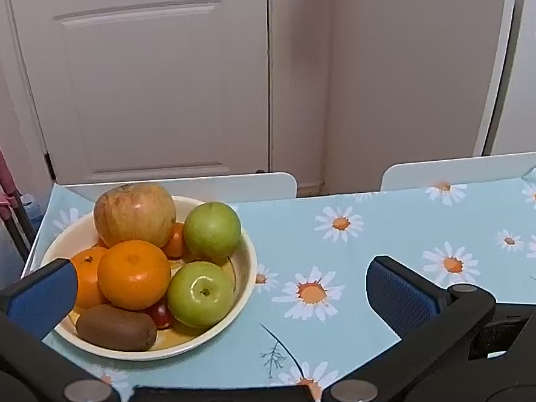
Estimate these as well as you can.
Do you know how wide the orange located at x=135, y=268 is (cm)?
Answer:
5.6cm or so.
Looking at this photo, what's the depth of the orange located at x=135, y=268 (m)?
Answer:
It's 0.331m away.
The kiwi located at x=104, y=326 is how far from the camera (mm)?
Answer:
Roughly 325mm from the viewpoint.
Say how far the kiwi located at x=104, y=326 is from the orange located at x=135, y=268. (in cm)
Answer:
About 5.3cm.
